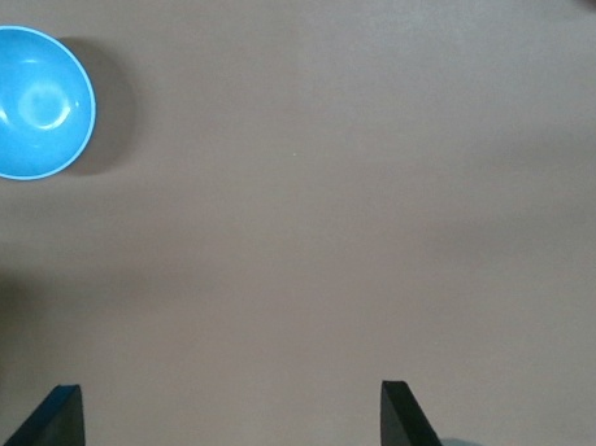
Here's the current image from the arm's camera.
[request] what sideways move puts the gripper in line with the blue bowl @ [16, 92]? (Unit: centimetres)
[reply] 23.1 cm left, more or less.
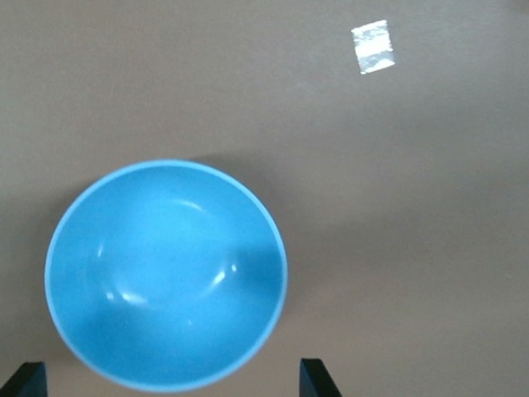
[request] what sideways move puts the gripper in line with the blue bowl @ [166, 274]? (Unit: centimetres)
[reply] 1.4 cm left, more or less.
